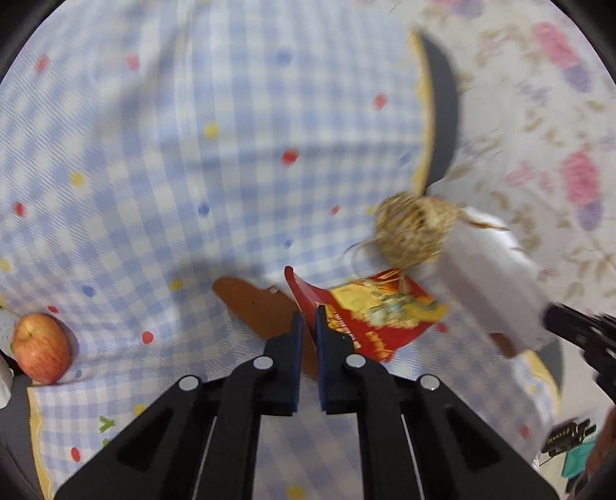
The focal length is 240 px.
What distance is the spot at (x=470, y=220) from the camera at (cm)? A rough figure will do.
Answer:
15
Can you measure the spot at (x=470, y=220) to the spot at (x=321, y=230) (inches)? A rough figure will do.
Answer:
7
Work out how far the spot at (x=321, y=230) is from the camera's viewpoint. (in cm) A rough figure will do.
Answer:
28
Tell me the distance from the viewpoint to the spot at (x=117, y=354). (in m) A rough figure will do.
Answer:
0.17
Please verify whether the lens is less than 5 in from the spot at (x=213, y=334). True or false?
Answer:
False
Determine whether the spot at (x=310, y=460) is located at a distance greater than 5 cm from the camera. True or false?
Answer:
True
